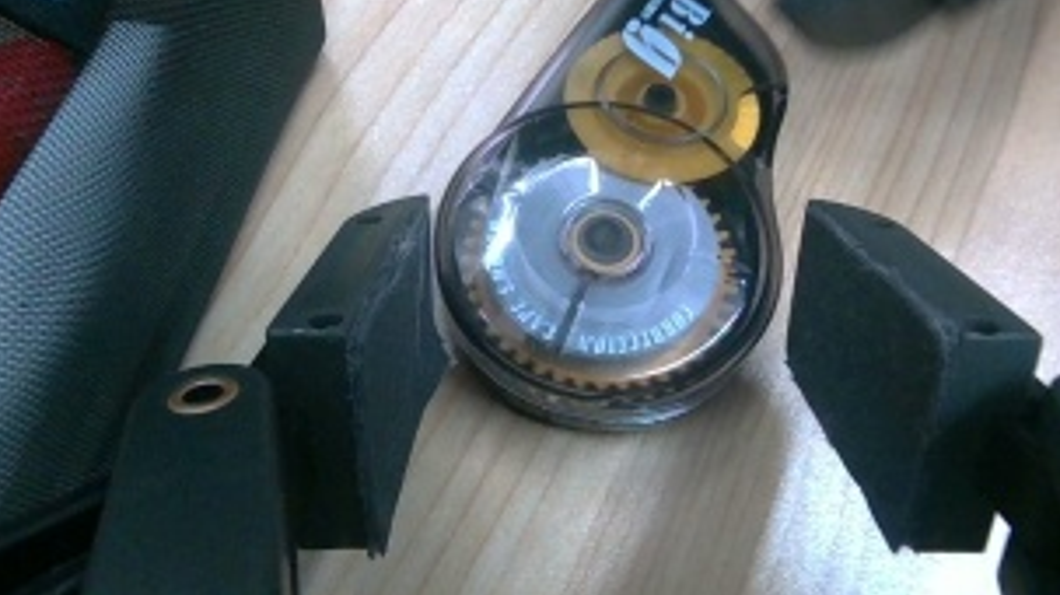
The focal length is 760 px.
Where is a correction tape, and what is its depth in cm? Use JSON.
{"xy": [610, 250], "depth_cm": 8.9}
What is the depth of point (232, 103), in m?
0.113
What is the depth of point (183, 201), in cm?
10.6
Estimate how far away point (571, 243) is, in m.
0.090
